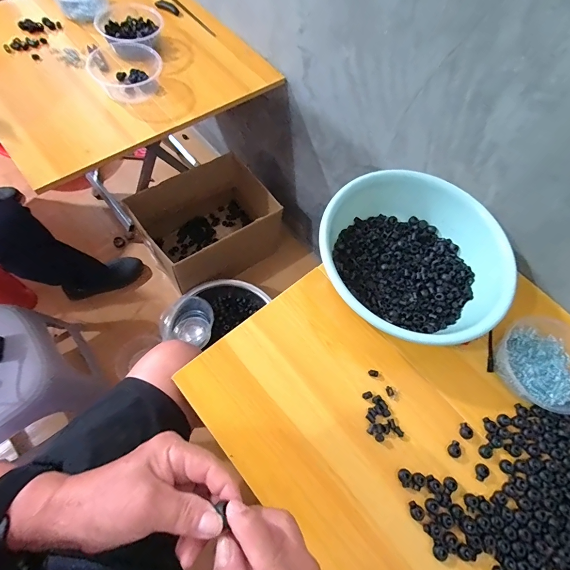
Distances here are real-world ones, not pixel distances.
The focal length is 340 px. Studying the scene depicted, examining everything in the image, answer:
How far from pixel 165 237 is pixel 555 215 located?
1066 millimetres

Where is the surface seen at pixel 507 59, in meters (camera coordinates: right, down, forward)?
(0.312, -0.317, 0.475)

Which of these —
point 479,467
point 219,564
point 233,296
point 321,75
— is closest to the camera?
point 219,564

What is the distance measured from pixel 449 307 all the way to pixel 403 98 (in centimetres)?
39.1

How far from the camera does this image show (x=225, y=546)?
23.9 centimetres

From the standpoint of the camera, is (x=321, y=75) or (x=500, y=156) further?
(x=321, y=75)

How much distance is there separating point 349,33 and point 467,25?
0.233m

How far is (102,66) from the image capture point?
2.607 feet

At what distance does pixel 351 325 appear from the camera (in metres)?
0.560

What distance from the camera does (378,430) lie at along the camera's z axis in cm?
48.5

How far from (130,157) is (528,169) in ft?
4.224

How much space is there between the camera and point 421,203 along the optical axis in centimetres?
60.9

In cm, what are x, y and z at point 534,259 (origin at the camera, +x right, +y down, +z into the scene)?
(44.2, -4.5, 59.7)

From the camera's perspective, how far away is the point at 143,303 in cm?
108.6

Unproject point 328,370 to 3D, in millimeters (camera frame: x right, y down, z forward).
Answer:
(67, 132, 520)

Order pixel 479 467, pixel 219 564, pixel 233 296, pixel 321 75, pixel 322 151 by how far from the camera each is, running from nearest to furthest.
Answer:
pixel 219 564
pixel 479 467
pixel 321 75
pixel 322 151
pixel 233 296

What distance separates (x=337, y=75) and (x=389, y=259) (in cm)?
42.3

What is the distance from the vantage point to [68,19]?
864 millimetres

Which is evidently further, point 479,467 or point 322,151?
point 322,151

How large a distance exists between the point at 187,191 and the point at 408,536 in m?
1.036

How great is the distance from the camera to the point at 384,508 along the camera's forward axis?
0.452m

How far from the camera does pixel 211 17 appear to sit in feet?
3.024

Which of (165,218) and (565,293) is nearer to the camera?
(565,293)
